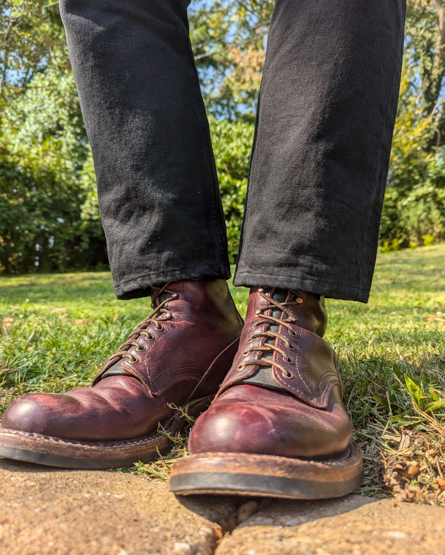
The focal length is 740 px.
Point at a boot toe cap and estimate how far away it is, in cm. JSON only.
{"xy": [270, 430], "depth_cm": 49.0}
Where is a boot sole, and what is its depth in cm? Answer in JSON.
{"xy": [268, 474], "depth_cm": 47.1}
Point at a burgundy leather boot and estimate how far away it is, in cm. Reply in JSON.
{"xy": [275, 410], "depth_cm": 50.3}
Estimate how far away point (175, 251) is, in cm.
61.2
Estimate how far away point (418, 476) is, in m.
0.518
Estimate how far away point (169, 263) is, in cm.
61.4
